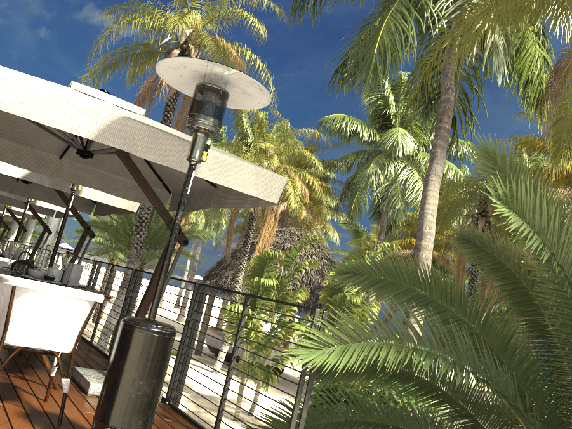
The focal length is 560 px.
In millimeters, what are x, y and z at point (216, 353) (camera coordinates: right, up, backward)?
(-3102, -6222, -25459)

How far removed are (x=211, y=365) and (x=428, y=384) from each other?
1864cm

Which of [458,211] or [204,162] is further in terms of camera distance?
[458,211]

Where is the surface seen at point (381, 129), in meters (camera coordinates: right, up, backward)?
(5.03, 4.48, -29.59)

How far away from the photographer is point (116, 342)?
9.89 ft

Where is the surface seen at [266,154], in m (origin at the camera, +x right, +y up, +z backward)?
(-0.73, 2.31, -21.58)

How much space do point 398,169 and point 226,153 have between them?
26.5 meters

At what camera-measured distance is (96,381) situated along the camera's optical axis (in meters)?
4.38

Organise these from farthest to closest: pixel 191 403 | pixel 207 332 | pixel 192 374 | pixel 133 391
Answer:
pixel 207 332 > pixel 192 374 > pixel 191 403 > pixel 133 391

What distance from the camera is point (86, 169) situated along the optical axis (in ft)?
18.7

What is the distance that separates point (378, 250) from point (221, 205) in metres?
8.77

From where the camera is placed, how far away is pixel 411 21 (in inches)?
436

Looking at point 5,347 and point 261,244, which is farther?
point 261,244

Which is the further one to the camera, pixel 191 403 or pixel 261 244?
pixel 261 244

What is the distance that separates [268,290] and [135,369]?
9.75m

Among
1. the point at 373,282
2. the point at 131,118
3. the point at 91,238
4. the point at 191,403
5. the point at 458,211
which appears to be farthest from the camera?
the point at 458,211

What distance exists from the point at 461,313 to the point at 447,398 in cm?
75

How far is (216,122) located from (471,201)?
56.0 feet

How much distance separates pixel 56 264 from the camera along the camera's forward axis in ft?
14.3

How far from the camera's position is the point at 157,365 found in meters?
2.99

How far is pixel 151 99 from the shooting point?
19.5 metres

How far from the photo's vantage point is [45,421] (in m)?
3.36

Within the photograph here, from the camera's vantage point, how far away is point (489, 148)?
14.2 feet
